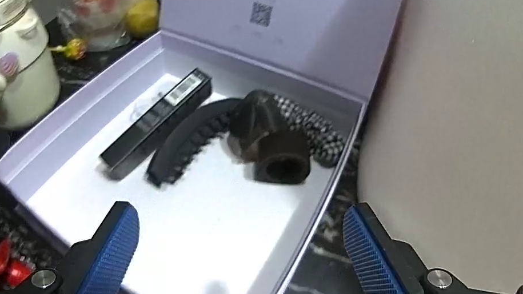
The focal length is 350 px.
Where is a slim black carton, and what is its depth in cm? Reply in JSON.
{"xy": [157, 122], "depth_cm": 28.6}
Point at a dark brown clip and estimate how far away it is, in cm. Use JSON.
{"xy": [275, 148], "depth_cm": 27.0}
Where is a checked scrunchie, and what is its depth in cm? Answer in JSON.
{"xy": [315, 125], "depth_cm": 29.5}
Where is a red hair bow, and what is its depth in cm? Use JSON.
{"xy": [5, 267], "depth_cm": 19.6}
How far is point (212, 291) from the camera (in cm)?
22.2
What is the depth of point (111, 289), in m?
0.09
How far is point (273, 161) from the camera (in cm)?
26.9
